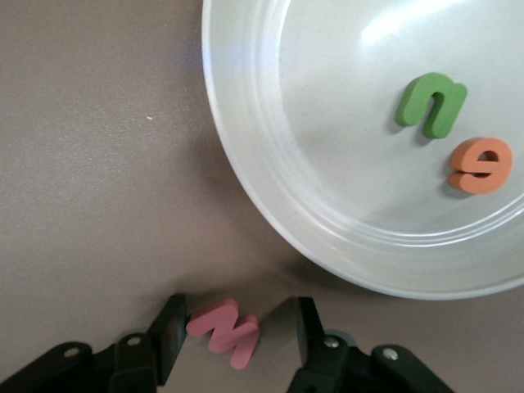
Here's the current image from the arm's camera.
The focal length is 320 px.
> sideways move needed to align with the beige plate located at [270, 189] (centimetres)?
1.3 cm to the right
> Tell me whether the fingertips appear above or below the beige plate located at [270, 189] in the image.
below
